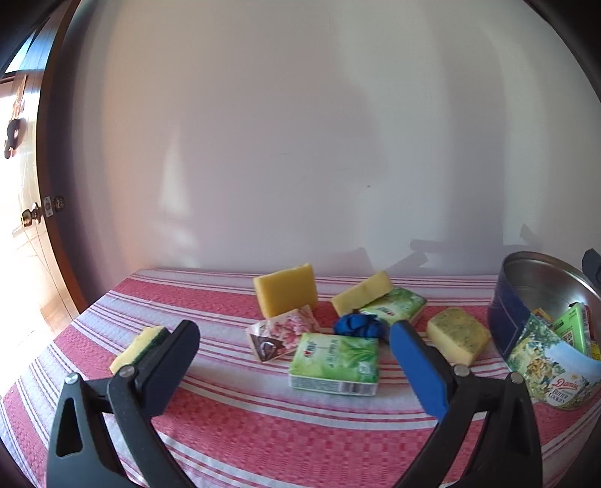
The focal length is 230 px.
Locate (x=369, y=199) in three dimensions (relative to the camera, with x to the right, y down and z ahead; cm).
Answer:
(10.9, -8.2, 31.4)

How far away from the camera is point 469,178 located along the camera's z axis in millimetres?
261

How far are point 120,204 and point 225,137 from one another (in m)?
0.311

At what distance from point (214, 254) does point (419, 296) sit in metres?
0.341

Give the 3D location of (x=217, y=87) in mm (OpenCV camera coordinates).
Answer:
(-123, -271, 282)

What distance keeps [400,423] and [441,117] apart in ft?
1.216

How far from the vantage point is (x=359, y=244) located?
0.345 meters

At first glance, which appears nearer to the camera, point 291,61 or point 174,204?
point 291,61

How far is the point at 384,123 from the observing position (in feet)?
0.868

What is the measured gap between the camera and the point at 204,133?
319 mm

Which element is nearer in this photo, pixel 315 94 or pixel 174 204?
pixel 315 94

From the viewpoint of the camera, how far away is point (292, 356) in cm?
21.2

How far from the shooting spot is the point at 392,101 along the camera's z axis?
0.811 feet

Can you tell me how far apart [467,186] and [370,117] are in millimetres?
181

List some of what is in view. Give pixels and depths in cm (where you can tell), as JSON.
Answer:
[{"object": "green tissue pack", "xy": [334, 362], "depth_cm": 16.8}, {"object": "wooden door", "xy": [26, 210]}, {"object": "floral packet", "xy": [282, 332], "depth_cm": 22.0}, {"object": "green-backed sponge", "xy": [138, 347], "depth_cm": 15.4}, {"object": "speckled sponge", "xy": [458, 340], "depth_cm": 17.2}, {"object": "blue crumpled wrapper", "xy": [357, 324], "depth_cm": 20.3}]

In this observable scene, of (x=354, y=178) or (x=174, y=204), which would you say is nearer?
(x=354, y=178)

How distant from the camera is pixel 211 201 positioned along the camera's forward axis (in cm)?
36.5

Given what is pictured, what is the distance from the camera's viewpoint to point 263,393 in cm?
17.3
